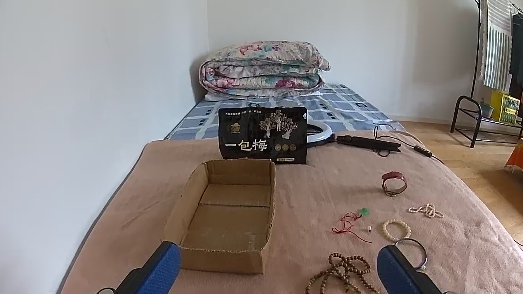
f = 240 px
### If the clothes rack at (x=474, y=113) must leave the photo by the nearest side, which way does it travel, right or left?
right

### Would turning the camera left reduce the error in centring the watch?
no

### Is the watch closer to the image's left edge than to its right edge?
no

